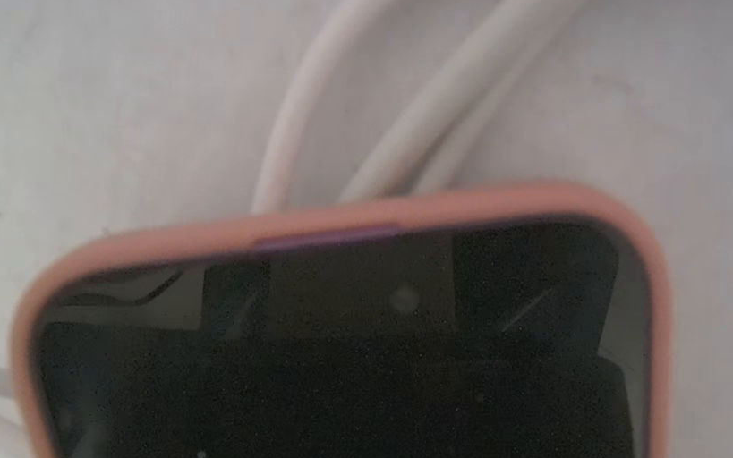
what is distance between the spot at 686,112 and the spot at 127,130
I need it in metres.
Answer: Approximately 0.063 m.
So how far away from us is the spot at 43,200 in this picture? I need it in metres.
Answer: Approximately 0.078 m.
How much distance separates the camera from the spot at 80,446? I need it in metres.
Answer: Approximately 0.063 m.
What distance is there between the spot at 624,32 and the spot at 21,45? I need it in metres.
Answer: Approximately 0.068 m.
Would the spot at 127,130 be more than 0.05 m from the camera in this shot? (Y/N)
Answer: Y.
